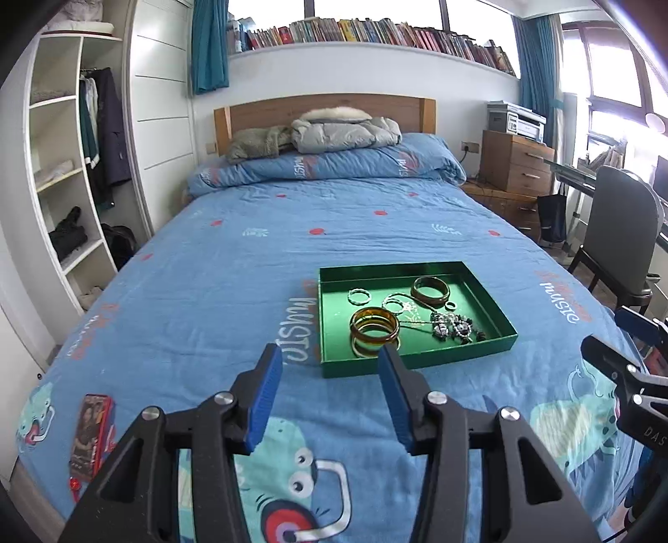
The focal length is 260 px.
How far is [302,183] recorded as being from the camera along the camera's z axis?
1.220m

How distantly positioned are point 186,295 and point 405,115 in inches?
68.88

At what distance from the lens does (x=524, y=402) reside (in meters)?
0.249

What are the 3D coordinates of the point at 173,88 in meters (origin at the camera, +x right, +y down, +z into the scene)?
(-1.075, -1.321, 1.128)

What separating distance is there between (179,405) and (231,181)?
4.007 feet

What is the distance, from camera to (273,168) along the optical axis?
3.991 feet

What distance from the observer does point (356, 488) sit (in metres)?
0.206

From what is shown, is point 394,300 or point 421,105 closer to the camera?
point 394,300

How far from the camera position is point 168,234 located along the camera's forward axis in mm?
812

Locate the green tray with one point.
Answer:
[411,361]

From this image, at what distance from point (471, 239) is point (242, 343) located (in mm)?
655

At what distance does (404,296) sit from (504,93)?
219.7 centimetres

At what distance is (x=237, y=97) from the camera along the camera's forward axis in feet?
4.602

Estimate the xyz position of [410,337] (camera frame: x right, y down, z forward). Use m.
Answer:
(0.121, 0.085, 0.370)

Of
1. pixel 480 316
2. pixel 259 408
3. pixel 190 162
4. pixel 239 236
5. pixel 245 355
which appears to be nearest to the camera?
pixel 259 408

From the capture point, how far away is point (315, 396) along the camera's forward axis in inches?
11.81

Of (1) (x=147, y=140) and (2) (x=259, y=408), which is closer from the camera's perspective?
(2) (x=259, y=408)

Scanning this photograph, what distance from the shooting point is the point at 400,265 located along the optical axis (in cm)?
48.5
